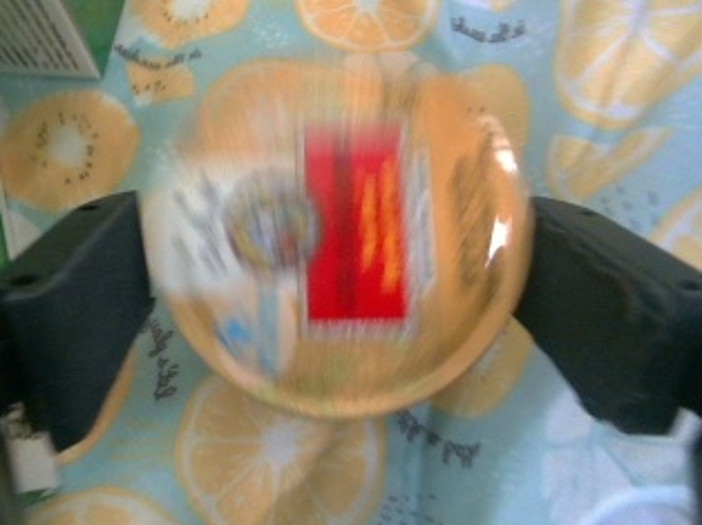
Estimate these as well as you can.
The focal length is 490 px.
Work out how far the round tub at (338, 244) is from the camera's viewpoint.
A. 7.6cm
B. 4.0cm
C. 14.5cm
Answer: A
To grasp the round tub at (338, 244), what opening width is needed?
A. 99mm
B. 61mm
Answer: B
